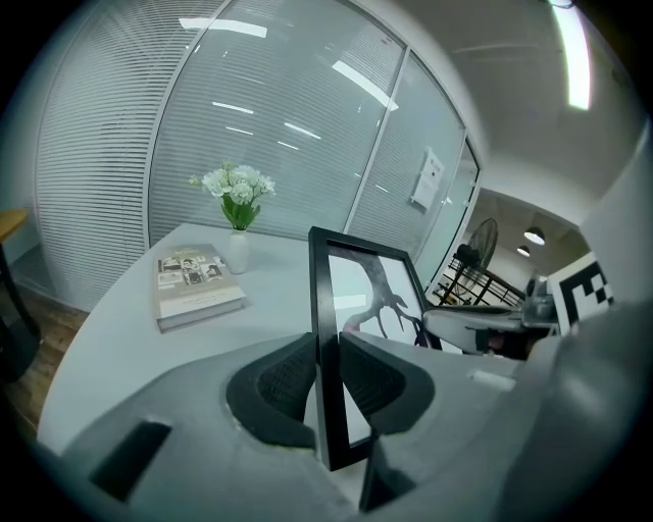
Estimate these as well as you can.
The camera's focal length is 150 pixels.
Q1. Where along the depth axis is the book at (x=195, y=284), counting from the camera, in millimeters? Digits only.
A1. 257

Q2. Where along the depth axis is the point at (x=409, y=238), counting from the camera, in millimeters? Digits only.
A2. 1363

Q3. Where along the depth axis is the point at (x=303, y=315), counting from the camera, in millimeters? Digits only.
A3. 348

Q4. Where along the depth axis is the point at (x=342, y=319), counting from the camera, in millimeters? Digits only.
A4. 127

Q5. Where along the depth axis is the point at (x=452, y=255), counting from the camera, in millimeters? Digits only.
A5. 2095

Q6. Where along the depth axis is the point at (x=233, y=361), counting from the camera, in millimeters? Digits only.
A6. 61

